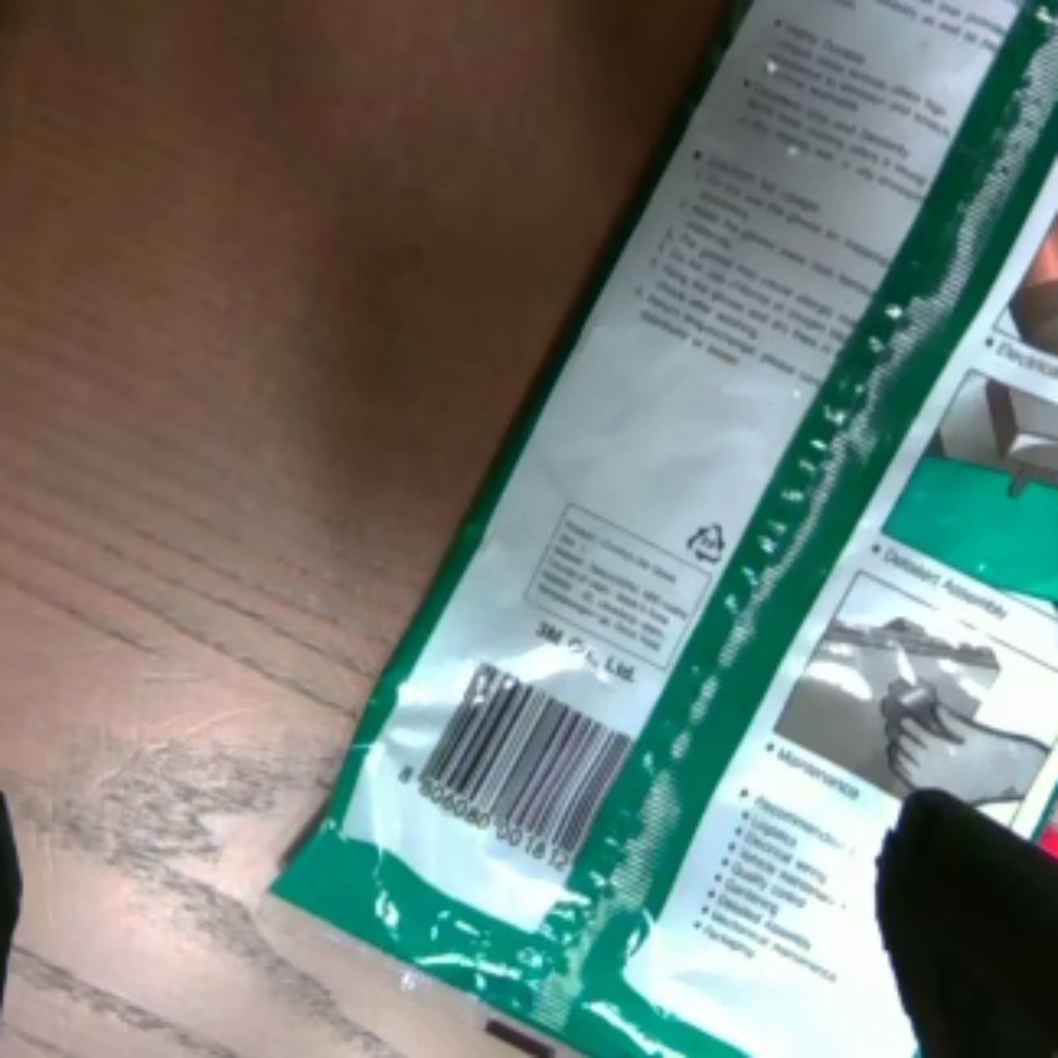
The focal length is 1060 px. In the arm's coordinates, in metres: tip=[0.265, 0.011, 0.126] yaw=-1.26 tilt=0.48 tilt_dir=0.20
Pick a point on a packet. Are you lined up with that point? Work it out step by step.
Packet: pixel (1056, 93)
Where the gripper would land: (402, 643)
Error right in the image ≈ 0.132 m
Error up in the image ≈ 0.116 m
Image right, in the arm's axes = (cos(yaw), sin(yaw)) = (cos(-1.26), sin(-1.26)) = (0.306, -0.952)
Image up, in the arm's axes = (-sin(yaw), cos(yaw)) = (0.952, 0.306)
Move = error right · image right + error up · image up = 0.132 · (0.306, -0.952) + 0.116 · (0.952, 0.306) = (0.151, -0.090) m
Target = tip + move = (0.265, 0.011) + (0.151, -0.090) = (0.416, -0.079) m
Distance to move = √(0.151² + (-0.090)²) = 0.176 m
Lined up (within 0.02 m)? 0.176 ≥ 0.02, so no
